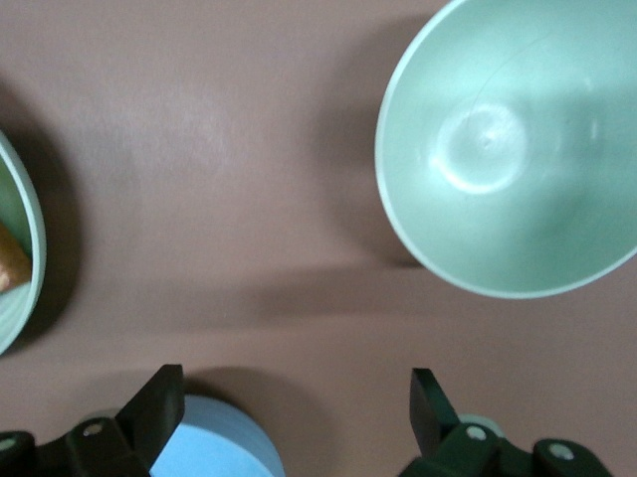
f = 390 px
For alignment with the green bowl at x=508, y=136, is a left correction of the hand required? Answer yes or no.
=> no
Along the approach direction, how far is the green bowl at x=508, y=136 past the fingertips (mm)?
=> 45 millimetres
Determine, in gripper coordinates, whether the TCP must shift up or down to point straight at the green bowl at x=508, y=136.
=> up
